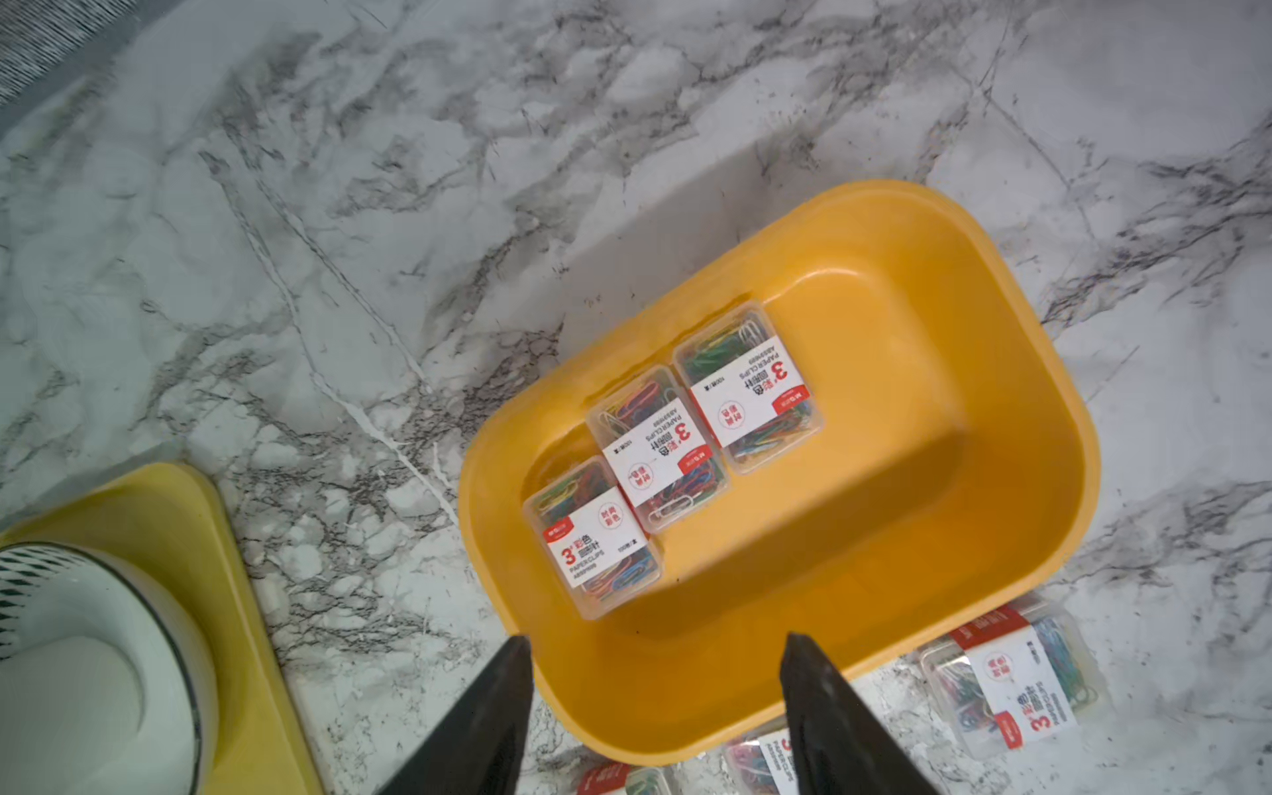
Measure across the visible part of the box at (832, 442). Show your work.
Real size ≈ 24.3 cm
Edges: (503, 623), (1042, 328)
Size in pixels = sqrt((1042 - 503)^2 + (623 - 328)^2) = 614 px
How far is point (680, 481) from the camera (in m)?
0.223
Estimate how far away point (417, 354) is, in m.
0.261
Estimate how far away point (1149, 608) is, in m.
0.220
